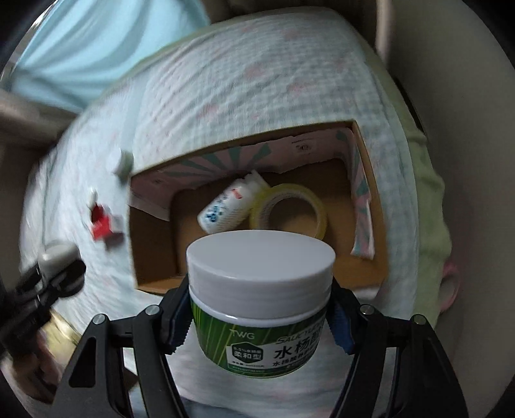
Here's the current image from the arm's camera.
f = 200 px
Teleop here, how wide is the white bottle at <226, 212> so I can set the jaws? about 0.045 meters
What depth does the camera see the cardboard box at? about 0.294 meters
